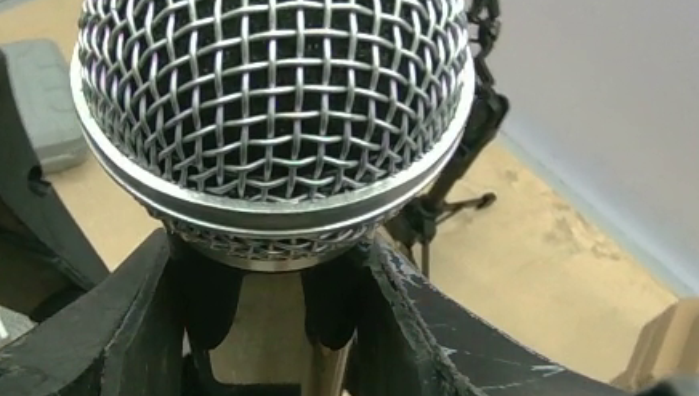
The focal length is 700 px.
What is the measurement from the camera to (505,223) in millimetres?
671

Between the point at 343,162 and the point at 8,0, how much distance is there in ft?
2.32

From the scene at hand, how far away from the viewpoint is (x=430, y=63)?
0.09m

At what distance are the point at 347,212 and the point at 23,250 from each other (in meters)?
0.13

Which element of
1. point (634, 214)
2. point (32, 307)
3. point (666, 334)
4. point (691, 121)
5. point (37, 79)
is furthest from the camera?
point (634, 214)

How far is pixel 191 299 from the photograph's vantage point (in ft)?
0.38

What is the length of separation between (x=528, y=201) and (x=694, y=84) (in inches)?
6.97

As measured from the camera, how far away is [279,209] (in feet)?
0.28

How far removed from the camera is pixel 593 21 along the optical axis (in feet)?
2.06

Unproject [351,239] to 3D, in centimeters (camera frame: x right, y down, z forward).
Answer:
(0.0, 0.6, 10.1)

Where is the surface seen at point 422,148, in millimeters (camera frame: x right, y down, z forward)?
(9, -6, 91)

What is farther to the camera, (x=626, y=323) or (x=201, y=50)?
(x=626, y=323)

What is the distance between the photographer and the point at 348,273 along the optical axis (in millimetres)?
114

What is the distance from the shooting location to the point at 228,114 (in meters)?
0.08

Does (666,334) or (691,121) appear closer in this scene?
(666,334)

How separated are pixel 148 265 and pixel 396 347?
4.9 cm

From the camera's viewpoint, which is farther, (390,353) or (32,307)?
(32,307)

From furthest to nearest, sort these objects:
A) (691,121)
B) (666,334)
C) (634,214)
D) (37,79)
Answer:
(634,214), (691,121), (37,79), (666,334)

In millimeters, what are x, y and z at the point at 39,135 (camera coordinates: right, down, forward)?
(-245, -49, 525)

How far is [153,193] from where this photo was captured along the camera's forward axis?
0.09m

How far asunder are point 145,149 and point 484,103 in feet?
1.30

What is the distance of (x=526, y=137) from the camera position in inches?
29.13

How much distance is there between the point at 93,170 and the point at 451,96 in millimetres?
534
